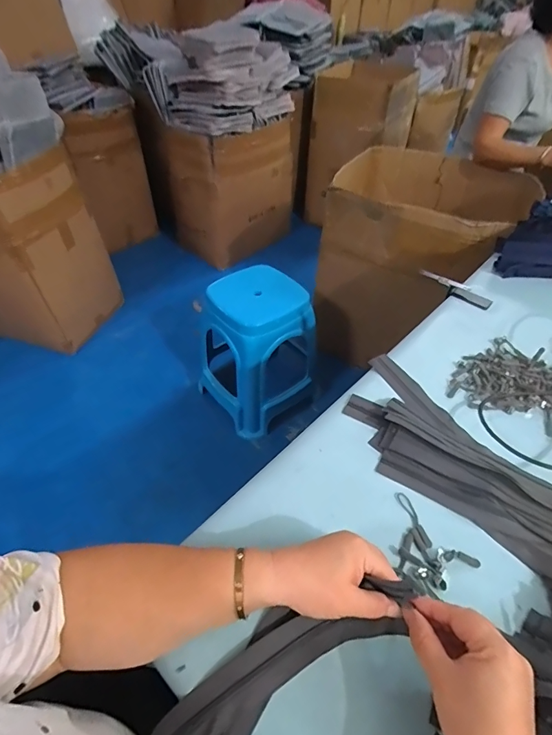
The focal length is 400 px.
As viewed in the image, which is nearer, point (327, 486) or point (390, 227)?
point (327, 486)

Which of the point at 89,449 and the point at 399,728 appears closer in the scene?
the point at 399,728

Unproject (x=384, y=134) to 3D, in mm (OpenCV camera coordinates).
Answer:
(563, -1209, 2072)

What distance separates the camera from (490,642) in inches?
11.66

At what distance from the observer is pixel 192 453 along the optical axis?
1598 millimetres

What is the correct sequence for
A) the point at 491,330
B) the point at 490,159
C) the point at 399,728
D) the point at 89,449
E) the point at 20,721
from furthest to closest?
the point at 89,449, the point at 490,159, the point at 491,330, the point at 399,728, the point at 20,721

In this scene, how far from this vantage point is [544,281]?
81.4 centimetres

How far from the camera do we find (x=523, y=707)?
0.271 meters

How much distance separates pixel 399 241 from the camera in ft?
4.004

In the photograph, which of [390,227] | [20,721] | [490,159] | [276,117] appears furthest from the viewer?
[276,117]

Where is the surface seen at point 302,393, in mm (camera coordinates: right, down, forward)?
(93, 93, 1425)

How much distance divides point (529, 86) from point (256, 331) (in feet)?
3.779

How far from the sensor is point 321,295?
4.661 feet

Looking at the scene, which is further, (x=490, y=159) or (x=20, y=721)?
(x=490, y=159)

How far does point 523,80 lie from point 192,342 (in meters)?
1.425

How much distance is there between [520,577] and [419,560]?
0.104m

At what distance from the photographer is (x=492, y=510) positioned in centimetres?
45.6

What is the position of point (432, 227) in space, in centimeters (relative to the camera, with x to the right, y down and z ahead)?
(44.5, -40.1, 114.2)

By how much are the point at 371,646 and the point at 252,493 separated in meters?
0.187

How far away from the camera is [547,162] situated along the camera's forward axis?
118.5 centimetres

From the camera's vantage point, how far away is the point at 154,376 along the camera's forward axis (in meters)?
1.646

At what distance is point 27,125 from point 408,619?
64.77 inches

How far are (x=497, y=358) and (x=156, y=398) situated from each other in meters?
1.275
